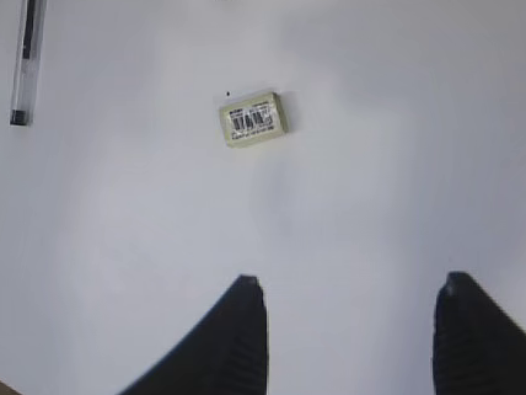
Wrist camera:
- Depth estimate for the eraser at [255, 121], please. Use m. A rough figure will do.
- 0.32 m
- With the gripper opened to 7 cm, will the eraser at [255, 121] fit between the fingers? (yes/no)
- yes
